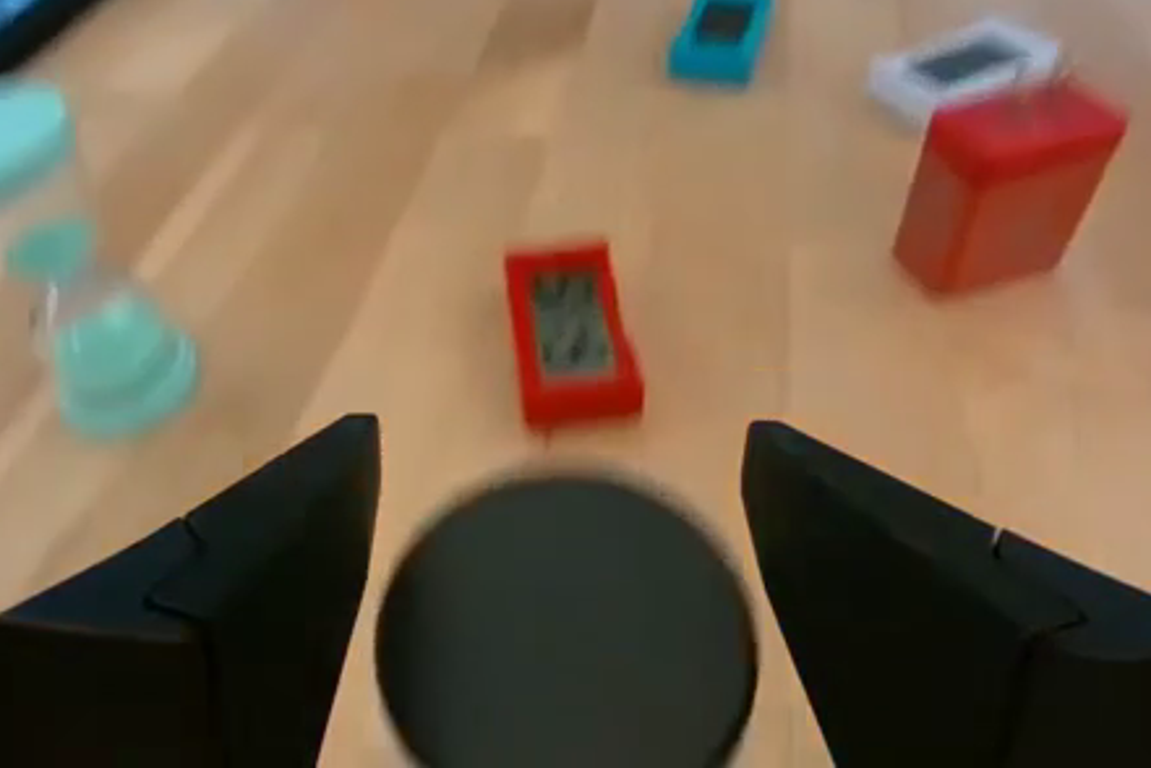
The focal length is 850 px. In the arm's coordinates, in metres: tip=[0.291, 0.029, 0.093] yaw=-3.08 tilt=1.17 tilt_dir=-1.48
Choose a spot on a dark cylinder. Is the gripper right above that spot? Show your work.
Dark cylinder: pixel (567, 638)
Spot straight below the gripper: (558, 453)
Error right in the picture ≈ 0.000 m
Error up in the picture ≈ -0.024 m
Picture right, in the arm's axes = (cos(yaw), sin(yaw)) = (cos(-3.08), sin(-3.08)) = (-0.998, -0.062)
Picture up, in the arm's axes = (-sin(yaw), cos(yaw)) = (0.062, -0.998)
Move = error right × picture right + error up × picture up = 0.000 × (-0.998, -0.062) + (-0.024) × (0.062, -0.998) = (-0.001, 0.024) m
New position = tip + move = (0.291, 0.029) + (-0.001, 0.024) = (0.290, 0.053) m
Distance to move = √((-0.001)² + 0.024²) = 0.024 m
Lined up (within 0.02 m)? 0.024 ≥ 0.02, so no
